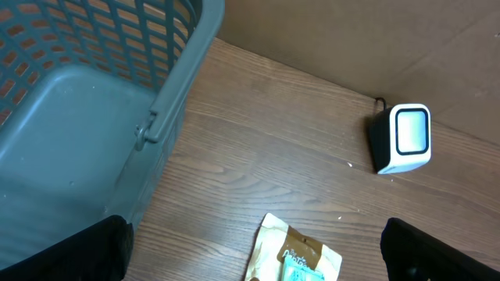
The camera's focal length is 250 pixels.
- Is 40 inches more than the distance from the fingertips to the grey basket at (78,117)?
- yes
